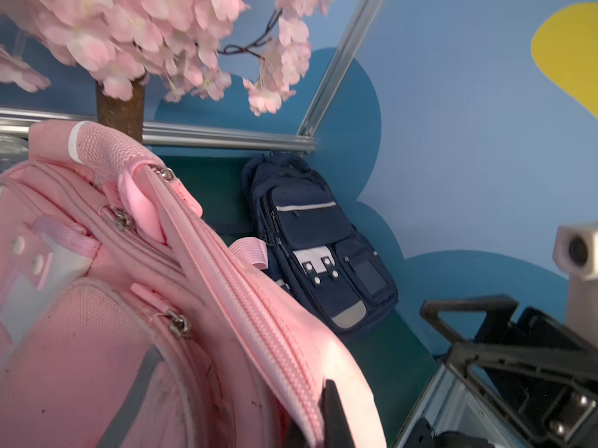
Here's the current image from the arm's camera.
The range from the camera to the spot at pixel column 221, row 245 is 10 centimetres.
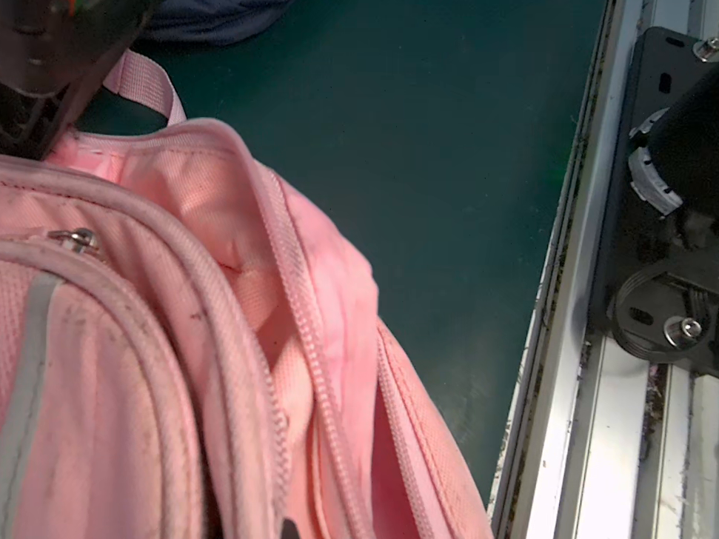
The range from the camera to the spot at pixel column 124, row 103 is 24 centimetres.
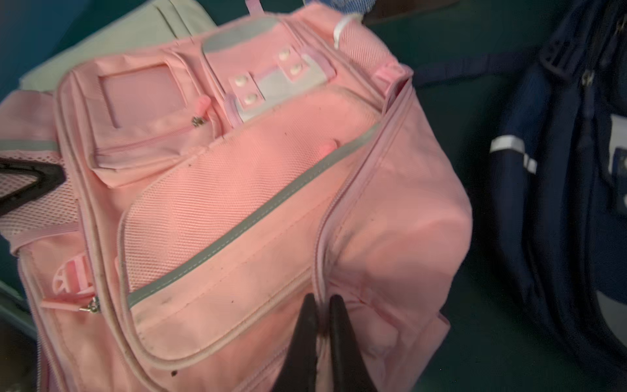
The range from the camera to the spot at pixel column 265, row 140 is 16 centimetres.
